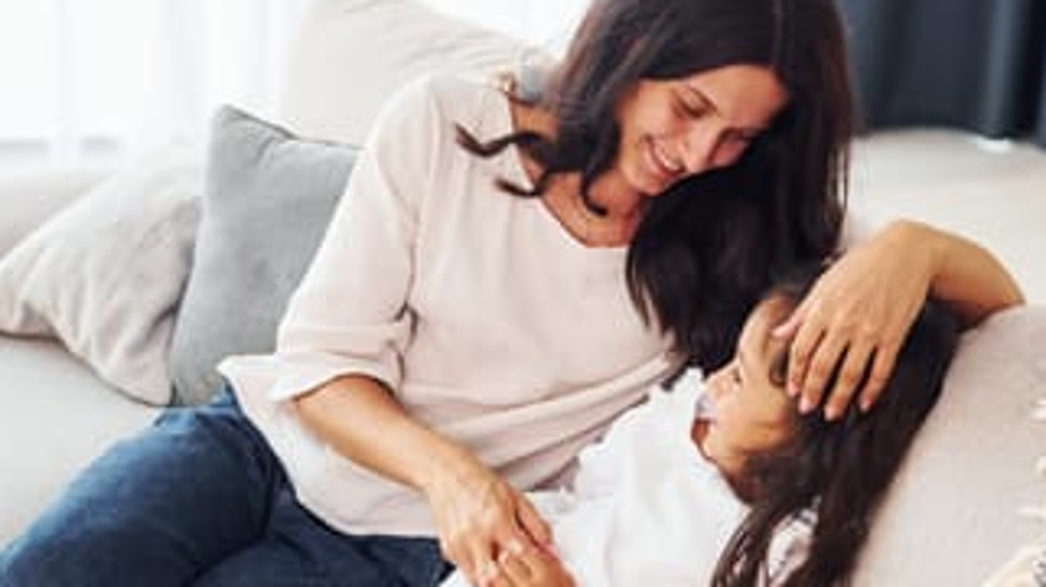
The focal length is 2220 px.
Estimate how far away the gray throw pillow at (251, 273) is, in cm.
219.7
